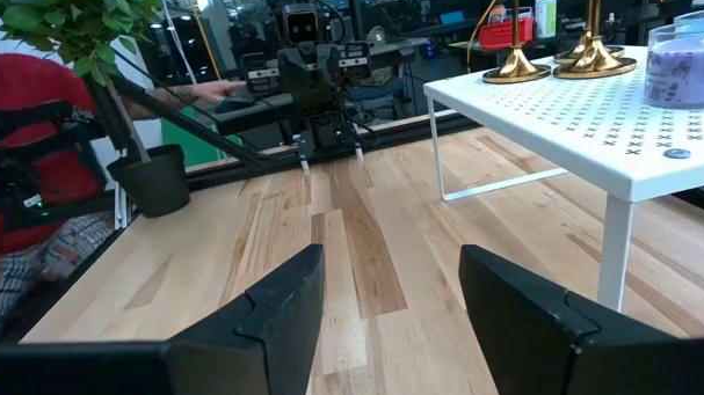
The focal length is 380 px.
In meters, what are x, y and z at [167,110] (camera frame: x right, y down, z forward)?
(-0.341, -0.161, 0.704)

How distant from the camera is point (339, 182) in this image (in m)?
0.64

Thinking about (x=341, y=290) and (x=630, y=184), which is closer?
(x=630, y=184)

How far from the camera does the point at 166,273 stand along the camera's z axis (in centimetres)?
47.8

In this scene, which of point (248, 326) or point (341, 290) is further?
point (341, 290)

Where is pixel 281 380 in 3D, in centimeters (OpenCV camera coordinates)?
(-1.3, 3.3, 6.7)

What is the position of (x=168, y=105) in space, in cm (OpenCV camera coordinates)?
(-34.4, -17.2, 71.4)

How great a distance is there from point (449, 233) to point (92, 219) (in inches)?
26.33

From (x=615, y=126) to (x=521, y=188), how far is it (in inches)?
11.49

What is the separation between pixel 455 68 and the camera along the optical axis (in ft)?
11.11

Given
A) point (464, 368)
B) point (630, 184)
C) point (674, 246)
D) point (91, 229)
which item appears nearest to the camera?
point (630, 184)

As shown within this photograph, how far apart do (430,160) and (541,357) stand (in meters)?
0.59

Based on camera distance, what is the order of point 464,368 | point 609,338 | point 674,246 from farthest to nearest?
point 674,246, point 464,368, point 609,338

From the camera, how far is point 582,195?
446 mm

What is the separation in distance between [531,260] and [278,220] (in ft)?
1.12

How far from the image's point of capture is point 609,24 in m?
2.48

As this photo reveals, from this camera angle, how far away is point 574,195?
17.71 inches

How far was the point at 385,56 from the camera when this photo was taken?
1.22 meters

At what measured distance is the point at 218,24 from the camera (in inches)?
140.09

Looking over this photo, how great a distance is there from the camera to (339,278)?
39.7 centimetres

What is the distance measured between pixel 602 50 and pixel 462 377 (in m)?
0.31

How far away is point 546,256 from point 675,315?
107 millimetres

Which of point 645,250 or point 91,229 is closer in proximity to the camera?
point 645,250
